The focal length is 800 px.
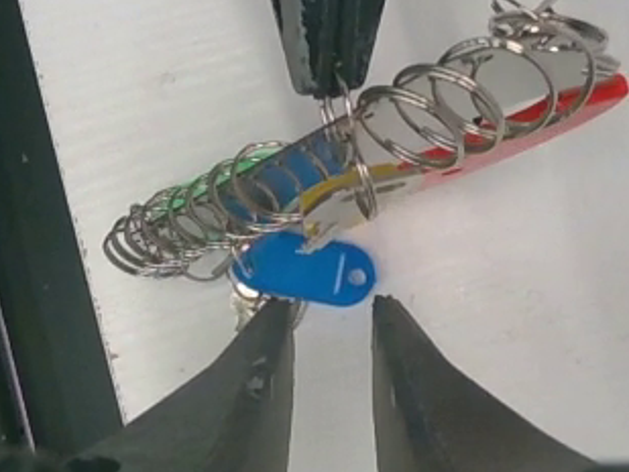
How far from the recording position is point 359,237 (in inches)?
10.69

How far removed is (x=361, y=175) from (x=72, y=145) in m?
0.15

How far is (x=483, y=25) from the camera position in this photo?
0.28m

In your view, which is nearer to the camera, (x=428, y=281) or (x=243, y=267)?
(x=243, y=267)

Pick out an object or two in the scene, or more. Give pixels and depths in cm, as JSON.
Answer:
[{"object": "blue cap", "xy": [310, 273], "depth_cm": 25.3}]

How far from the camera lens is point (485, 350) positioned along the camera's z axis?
0.27 meters

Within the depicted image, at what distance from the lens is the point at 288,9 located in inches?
5.68

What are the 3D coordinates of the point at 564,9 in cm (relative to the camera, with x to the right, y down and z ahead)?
(8.9, -8.1, 27.9)

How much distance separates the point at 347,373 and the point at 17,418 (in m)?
0.11

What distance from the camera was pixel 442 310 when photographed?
0.879 ft

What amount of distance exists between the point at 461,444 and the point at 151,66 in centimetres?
22.5

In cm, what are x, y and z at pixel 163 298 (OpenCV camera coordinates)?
(-5.1, 2.1, 27.0)

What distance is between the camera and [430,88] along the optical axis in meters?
0.15

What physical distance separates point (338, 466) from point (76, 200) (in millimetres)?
126

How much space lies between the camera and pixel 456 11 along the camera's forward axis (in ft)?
0.92

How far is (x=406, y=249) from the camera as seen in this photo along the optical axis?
0.27m

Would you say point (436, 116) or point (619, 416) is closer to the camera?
point (436, 116)

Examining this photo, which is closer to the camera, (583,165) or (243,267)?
(243,267)
